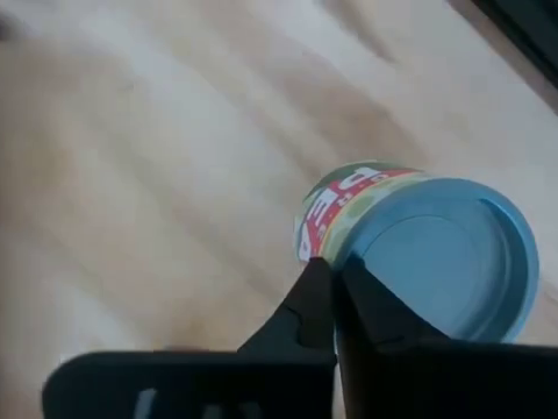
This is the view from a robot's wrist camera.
Of pixel <210, 299> and the can at <441, 262>, which one is farther from the camera? Answer: pixel <210, 299>
Figure out whether pixel <479, 272> or pixel <119, 194> is nearer the camera. Answer: pixel <479, 272>
Verify: pixel <306, 274> has smaller depth from the camera than pixel <77, 112>. Answer: yes
What's the range from the camera to pixel <21, 116> in centimetres? Just the number. Answer: 21.1
Could you estimate how far pixel <68, 36> is from the camera in centimetres? Just the number. Answer: 20.5
